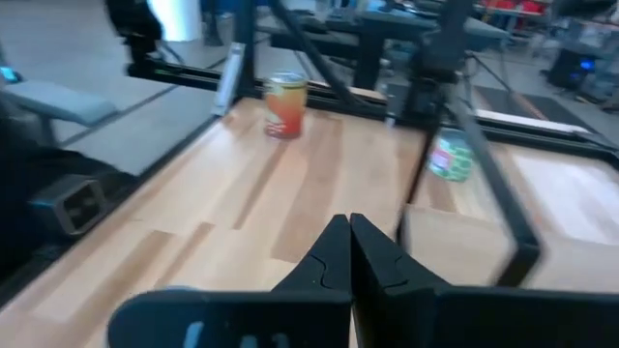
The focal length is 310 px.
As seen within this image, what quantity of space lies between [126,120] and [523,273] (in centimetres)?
276.5

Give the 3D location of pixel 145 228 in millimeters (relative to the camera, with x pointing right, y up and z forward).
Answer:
(-180, -56, 337)

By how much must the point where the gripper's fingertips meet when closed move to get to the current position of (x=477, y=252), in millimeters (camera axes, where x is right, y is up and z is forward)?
(146, -54, 187)

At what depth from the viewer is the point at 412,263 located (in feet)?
0.229

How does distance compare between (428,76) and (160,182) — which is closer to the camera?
(160,182)

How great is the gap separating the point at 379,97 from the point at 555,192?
398 mm

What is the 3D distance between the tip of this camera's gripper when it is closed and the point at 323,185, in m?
0.333

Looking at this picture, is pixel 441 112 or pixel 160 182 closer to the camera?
pixel 441 112

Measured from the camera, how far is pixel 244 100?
2.199 ft

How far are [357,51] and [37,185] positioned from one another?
91.1 centimetres

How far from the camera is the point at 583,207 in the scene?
46.4 centimetres

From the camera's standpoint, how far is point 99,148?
2017mm

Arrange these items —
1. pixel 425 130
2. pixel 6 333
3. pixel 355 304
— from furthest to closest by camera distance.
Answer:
1. pixel 425 130
2. pixel 6 333
3. pixel 355 304

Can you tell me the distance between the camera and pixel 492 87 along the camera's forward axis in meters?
4.299

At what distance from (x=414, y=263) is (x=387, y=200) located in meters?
0.366

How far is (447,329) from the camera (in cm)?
3.9

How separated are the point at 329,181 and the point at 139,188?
248 mm

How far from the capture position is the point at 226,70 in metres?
0.620

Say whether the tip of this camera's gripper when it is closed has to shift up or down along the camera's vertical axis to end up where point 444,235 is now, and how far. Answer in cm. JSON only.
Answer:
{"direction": "down", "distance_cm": 4.0}

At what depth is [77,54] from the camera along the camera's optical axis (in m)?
3.512

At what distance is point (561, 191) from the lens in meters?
0.494

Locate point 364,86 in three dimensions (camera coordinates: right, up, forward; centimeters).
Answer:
(18.1, 31.7, 109.9)

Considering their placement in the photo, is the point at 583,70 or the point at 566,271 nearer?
the point at 566,271

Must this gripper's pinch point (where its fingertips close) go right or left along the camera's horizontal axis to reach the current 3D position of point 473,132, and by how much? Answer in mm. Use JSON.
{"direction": "right", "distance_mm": 86}

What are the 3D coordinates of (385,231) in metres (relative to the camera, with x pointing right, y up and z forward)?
(0.087, -0.065, 0.376)

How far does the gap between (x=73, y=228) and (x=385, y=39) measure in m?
0.977

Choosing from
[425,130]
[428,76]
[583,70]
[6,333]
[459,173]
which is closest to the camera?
[6,333]
